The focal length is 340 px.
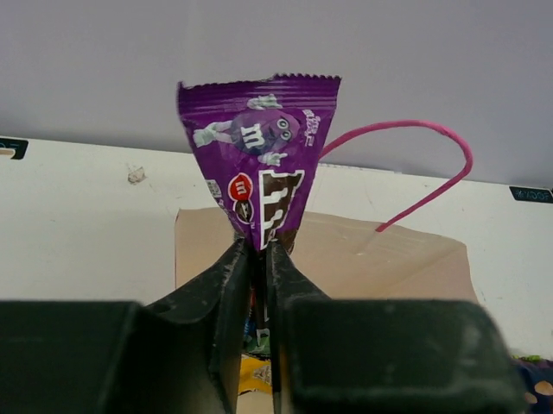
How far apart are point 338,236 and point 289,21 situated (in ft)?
0.854

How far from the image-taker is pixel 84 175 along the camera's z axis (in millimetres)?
484

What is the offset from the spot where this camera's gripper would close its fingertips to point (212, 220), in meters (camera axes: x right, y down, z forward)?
(-0.034, -0.010, 0.080)

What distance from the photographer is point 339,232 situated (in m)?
0.248

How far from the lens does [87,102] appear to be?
0.449 m

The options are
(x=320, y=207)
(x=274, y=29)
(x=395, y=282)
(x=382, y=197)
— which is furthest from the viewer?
(x=382, y=197)

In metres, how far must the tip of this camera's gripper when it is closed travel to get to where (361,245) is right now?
0.128

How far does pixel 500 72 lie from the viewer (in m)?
0.448

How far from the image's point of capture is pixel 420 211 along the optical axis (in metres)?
0.602

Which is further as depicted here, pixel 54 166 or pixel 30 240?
pixel 54 166

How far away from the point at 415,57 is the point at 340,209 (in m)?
0.246

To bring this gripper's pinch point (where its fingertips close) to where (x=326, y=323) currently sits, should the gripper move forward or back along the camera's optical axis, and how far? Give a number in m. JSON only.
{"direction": "back", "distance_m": 0.117}

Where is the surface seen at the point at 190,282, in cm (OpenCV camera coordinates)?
(-2.2, 2.0, 9.5)

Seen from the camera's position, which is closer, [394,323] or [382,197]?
[394,323]

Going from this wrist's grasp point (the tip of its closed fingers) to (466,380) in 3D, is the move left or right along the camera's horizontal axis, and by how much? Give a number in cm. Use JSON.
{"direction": "right", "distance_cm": 2.3}

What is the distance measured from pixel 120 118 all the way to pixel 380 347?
524 millimetres

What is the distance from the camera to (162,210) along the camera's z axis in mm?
488

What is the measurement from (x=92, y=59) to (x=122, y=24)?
0.065 m

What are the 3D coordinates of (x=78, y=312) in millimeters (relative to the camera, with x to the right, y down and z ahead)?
(-19, 10, 34)

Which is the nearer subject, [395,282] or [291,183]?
[291,183]

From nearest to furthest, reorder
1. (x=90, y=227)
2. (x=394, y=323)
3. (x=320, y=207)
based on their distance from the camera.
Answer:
(x=394, y=323)
(x=90, y=227)
(x=320, y=207)

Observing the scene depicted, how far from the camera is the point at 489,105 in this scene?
0.503m

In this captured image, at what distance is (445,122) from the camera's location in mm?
528

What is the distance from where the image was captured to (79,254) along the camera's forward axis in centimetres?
43.2

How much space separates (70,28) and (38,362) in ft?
1.422

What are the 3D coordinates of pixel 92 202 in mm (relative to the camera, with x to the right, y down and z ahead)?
(-246, -11, 468)

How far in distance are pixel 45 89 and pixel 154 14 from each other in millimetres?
184
